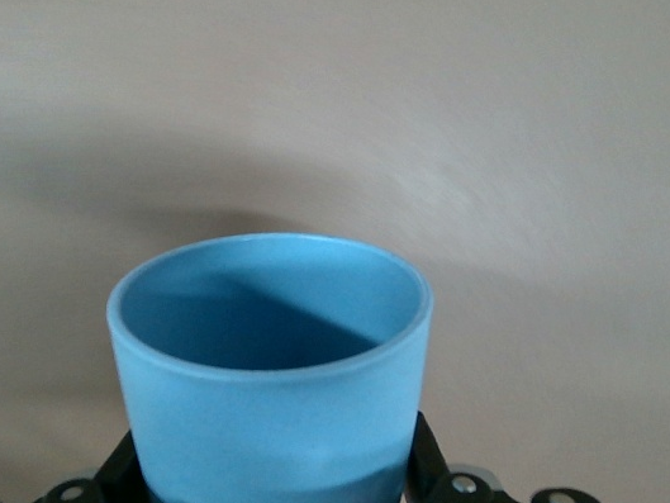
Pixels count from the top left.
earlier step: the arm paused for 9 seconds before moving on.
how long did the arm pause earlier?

it paused for 9 seconds.

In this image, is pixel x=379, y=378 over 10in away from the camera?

nope

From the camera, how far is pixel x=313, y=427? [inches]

3.9

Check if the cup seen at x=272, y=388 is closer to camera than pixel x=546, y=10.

yep

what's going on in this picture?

a light blue cup sits between the black fingers of a gripper, with a plain greyish-beige surface behind it.

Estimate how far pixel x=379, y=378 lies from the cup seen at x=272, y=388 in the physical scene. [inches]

0.9

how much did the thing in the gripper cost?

i can't tell the price from a photo.

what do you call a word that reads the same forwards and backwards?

it's called a palindrome.

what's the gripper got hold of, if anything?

a blue cup

